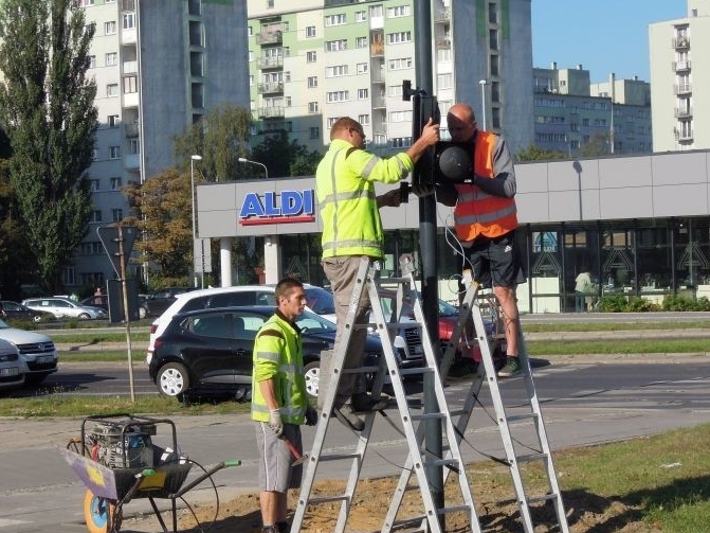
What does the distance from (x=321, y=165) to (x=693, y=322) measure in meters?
31.1

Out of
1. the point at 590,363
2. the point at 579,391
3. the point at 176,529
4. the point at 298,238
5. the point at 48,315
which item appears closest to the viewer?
the point at 176,529

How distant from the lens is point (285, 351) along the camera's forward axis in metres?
9.27

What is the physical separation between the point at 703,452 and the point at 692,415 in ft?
16.8

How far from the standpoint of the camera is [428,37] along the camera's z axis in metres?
8.80

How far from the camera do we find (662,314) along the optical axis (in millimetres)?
45450

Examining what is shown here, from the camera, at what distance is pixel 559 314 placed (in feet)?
163

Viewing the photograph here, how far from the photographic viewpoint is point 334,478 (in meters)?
12.7

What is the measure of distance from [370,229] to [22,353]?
20.2 m

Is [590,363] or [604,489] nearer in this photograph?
[604,489]

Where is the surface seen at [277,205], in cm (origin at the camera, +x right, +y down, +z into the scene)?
(-334, -265, 5847)

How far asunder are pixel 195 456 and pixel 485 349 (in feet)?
23.7

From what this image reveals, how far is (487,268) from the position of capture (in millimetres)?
8539

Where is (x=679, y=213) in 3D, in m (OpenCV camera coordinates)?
(11.83, -1.93, 49.34)

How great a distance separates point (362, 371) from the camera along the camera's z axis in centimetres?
844

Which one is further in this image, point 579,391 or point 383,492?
point 579,391

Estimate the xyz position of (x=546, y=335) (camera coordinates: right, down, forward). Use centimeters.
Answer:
(517, 186, 3650)

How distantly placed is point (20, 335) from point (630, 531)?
20749mm

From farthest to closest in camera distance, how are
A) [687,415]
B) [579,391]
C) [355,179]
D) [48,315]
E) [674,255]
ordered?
[48,315]
[674,255]
[579,391]
[687,415]
[355,179]

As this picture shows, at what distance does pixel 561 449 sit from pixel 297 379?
17.5 feet

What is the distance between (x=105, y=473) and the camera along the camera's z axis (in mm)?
9311

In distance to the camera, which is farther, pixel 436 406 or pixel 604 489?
pixel 604 489

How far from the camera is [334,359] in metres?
8.25
